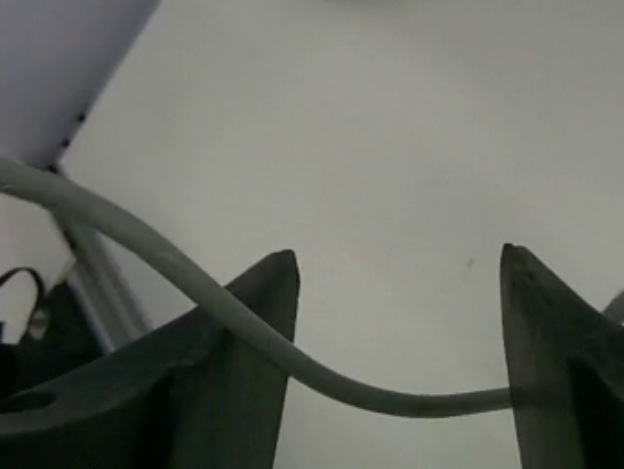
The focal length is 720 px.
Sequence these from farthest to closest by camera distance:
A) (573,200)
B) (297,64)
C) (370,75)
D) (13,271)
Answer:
(13,271)
(297,64)
(370,75)
(573,200)

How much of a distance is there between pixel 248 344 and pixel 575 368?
49mm

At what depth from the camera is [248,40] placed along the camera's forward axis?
553 mm

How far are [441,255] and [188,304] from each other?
0.695ft

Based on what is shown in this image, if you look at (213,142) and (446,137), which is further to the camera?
(213,142)

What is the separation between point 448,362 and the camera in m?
0.367

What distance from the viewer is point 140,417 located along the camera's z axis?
0.075 m

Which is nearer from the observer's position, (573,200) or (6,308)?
(573,200)

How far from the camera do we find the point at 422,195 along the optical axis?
0.403 m

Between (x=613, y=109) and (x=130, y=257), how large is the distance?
1.290 feet

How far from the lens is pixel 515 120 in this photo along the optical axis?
1.217ft

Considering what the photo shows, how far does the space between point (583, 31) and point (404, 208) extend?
0.138m

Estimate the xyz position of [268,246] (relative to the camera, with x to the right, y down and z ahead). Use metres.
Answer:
(-0.027, 0.007, 0.482)

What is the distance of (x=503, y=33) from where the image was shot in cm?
39.0

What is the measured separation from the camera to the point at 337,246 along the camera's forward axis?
1.441 ft

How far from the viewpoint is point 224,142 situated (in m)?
0.543

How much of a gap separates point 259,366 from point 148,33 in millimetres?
595

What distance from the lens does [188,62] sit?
0.604 m

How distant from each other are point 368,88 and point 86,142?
33.4 centimetres

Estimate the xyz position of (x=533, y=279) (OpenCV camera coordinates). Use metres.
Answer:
(0.037, 0.008, 0.117)

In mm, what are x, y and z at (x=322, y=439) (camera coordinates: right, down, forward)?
(7, 113, 412)

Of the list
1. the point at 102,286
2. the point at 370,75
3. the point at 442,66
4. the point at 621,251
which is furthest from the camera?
the point at 102,286

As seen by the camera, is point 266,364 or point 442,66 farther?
point 442,66
